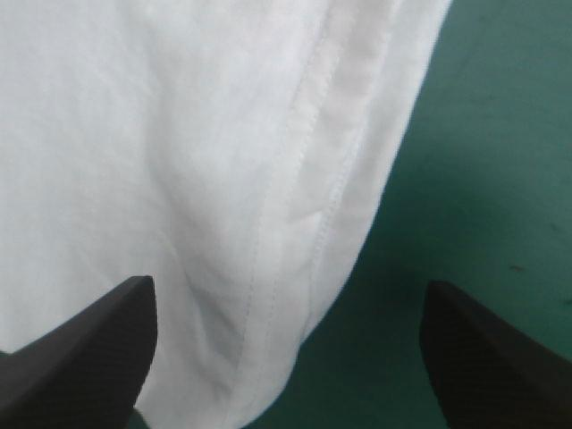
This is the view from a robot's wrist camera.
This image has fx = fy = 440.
- L/R of the T-shirt located at 180,161 w.r.t. gripper: left
- the T-shirt located at 180,161 up/down offset (gripper frame): 1.4 in up
- distance from camera to the T-shirt located at 180,161: 5.1 in
